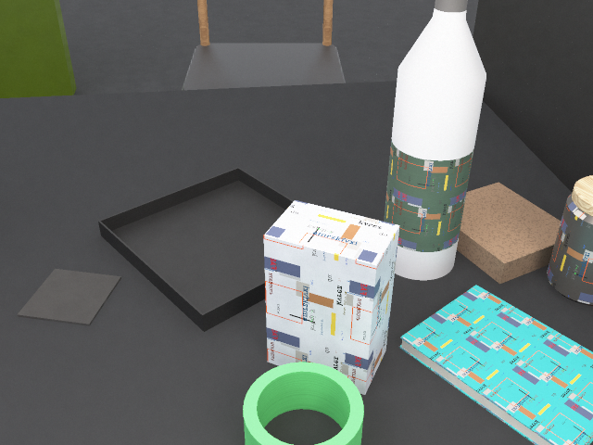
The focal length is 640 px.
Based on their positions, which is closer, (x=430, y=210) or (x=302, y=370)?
(x=302, y=370)

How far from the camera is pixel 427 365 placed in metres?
0.62

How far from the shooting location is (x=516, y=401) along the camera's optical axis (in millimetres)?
564

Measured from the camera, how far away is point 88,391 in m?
0.59

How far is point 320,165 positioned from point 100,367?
18.44 inches

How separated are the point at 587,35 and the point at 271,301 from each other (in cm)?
60.2

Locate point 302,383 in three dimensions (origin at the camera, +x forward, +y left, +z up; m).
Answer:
(0.557, -0.005, -0.141)

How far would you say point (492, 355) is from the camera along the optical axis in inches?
24.09

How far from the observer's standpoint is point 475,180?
3.035ft

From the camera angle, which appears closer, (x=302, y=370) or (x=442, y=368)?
(x=302, y=370)

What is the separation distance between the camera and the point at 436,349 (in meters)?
0.62

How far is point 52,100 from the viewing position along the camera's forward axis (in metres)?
1.16

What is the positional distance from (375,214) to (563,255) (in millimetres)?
250

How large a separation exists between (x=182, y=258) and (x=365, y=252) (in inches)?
12.16

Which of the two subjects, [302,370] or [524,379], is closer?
[302,370]

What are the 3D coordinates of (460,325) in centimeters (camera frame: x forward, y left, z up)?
(64.7, -16.7, -10.5)

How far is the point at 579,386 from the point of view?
579mm

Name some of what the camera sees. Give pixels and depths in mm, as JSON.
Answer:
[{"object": "bottle", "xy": [434, 142], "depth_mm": 635}, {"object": "tray", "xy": [202, 244], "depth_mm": 784}, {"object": "book", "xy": [521, 369], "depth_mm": 597}]
